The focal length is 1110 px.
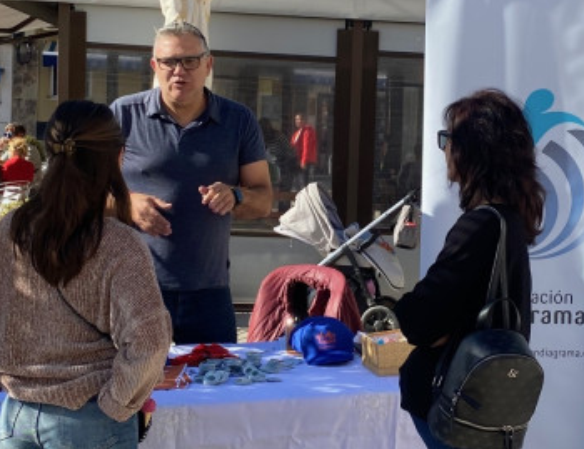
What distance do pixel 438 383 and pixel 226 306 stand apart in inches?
61.1

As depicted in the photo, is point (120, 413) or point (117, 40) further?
point (117, 40)

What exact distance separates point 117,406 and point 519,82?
2.49m

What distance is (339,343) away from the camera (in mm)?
3941

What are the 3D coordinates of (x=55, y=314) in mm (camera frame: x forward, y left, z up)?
(2500, 524, -201)

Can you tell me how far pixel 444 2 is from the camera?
4.36 metres

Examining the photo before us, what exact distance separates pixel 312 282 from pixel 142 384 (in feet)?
7.86

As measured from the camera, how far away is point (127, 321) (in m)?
2.46

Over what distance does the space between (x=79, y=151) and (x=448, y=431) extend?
1.05 metres

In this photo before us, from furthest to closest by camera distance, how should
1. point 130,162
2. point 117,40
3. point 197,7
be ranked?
point 117,40
point 197,7
point 130,162

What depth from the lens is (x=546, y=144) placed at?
434cm

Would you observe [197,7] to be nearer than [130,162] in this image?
No

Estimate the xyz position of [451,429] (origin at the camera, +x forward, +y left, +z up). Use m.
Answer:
(2.54, -0.37, -0.48)

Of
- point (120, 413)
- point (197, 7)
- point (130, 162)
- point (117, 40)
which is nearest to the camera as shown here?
point (120, 413)

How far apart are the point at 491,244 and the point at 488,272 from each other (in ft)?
0.23

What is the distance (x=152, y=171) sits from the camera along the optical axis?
3.85m

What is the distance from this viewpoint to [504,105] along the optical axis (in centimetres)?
272

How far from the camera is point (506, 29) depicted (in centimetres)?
435

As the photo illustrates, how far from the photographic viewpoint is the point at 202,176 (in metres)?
3.88

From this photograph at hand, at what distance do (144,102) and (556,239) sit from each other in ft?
5.56

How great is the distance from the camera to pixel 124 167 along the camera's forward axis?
3.90m

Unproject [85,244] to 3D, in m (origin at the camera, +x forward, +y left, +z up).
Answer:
(2.48, 0.45, -0.05)

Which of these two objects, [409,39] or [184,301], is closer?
[184,301]
